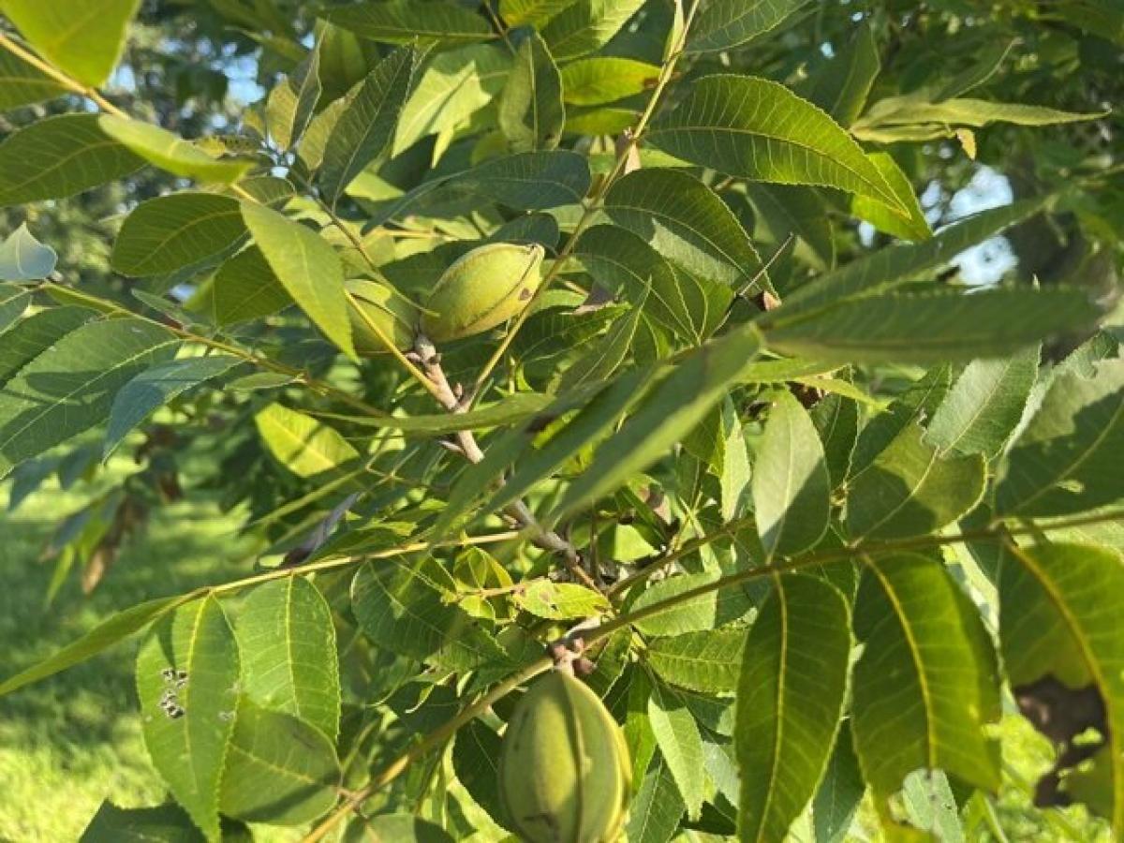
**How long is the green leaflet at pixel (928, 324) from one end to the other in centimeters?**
close to 10.0 centimeters

